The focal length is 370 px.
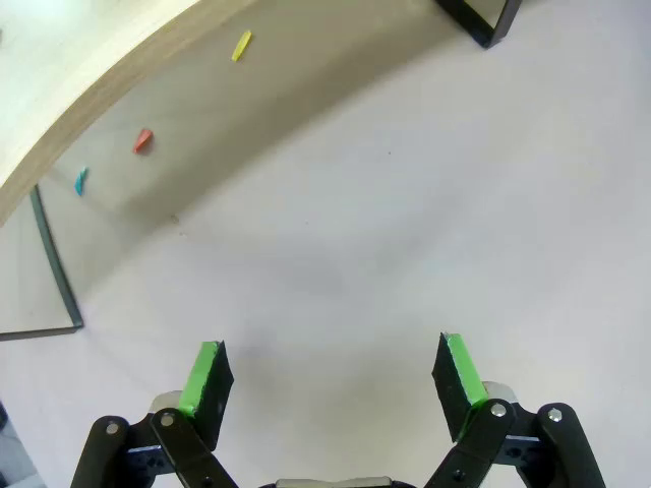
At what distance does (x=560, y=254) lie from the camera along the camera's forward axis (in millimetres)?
223

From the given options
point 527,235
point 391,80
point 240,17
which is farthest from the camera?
point 240,17

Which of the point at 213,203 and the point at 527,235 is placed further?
the point at 213,203

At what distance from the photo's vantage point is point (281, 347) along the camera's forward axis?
0.24m

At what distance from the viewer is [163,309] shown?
0.846 ft

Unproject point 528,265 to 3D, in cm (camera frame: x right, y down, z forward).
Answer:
(13.9, 1.1, 22.6)

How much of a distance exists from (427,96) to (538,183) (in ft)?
0.33

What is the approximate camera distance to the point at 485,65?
9.40 inches

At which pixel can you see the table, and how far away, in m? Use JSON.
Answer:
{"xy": [407, 203], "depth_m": 0.240}

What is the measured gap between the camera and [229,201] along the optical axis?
10.10 inches

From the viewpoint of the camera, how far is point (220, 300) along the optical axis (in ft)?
0.83

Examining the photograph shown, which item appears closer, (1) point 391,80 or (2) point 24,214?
(1) point 391,80

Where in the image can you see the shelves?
(62, 62)

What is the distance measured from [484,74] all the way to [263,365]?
26.7 centimetres

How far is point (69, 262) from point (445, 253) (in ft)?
1.02

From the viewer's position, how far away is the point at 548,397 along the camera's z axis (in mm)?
216

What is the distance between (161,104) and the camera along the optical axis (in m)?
0.27

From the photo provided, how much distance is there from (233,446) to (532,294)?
0.793ft

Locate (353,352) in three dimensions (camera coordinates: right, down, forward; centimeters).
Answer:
(1.9, 6.8, 23.8)
